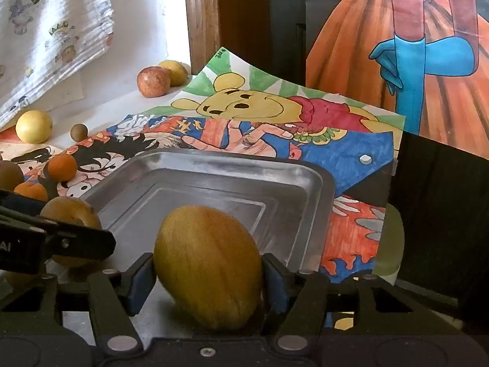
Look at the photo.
Find the true width of the brown round fruit at column 154, row 80.

About 2.5 in

